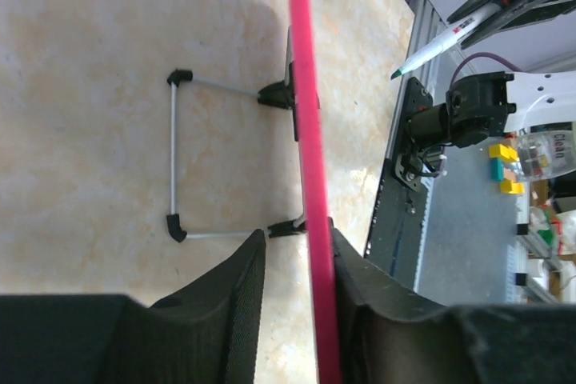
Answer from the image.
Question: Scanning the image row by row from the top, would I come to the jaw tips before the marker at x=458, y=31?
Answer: No.

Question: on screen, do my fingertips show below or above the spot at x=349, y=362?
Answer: The fingertips appear above the spot at x=349, y=362 in the image.

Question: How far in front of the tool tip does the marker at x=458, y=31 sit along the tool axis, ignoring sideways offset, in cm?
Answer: That'd be 12.1cm.

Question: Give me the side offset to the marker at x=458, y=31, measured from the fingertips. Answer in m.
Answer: About 0.096m to the right, I think.

